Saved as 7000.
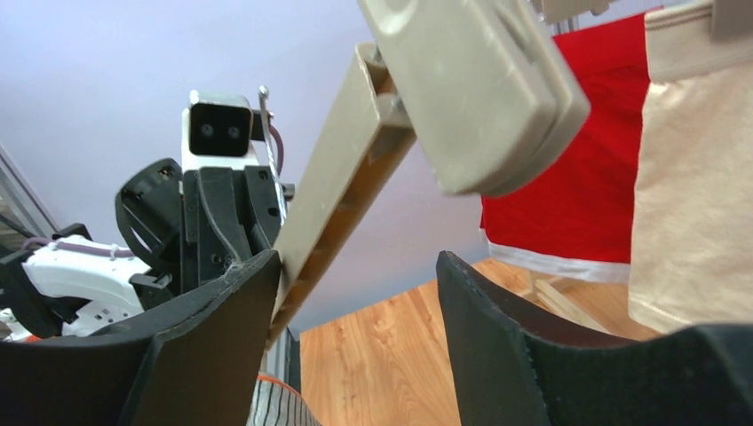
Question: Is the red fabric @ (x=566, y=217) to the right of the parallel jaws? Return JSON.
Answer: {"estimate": true}

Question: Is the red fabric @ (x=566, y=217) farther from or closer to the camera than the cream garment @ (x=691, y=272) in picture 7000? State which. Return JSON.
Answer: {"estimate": "farther"}

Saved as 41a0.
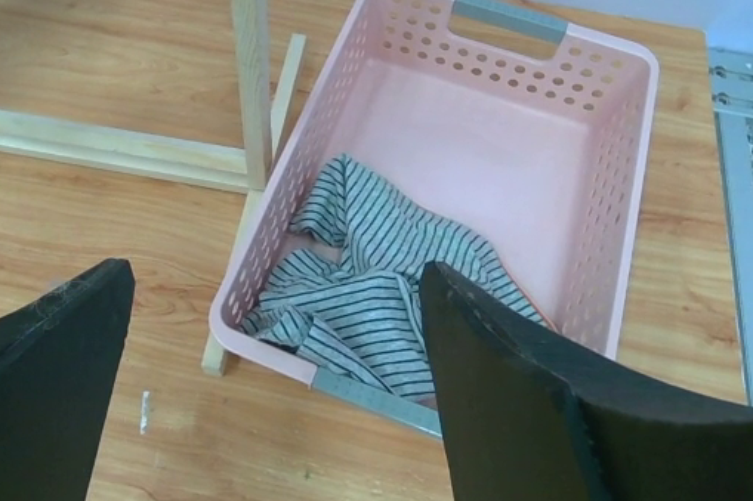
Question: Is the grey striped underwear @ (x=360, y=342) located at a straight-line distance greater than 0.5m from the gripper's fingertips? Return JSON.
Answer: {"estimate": false}

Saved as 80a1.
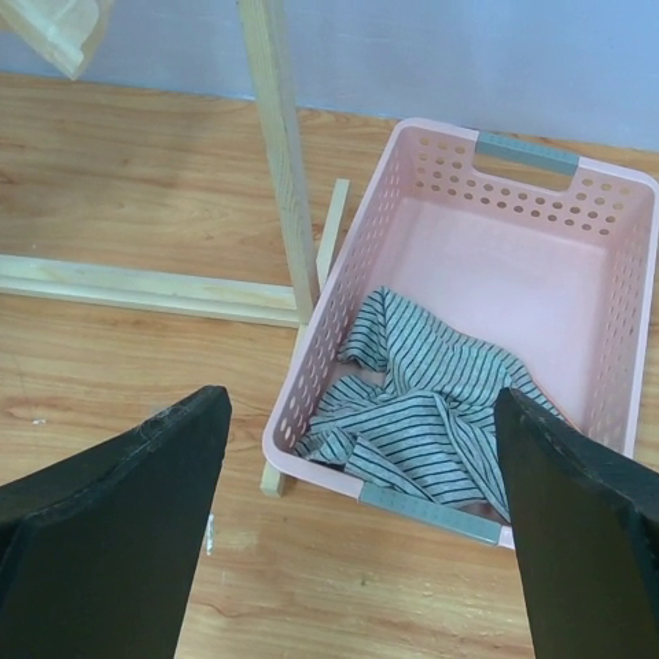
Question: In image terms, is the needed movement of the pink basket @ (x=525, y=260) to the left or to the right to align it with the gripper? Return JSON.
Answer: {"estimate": "left"}

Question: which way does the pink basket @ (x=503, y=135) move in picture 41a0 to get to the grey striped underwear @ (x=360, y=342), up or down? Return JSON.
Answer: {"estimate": "down"}

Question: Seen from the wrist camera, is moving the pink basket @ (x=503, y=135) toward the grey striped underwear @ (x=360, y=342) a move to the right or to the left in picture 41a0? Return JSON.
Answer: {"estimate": "left"}

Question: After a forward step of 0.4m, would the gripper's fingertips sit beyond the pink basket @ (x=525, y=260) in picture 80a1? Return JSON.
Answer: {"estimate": true}

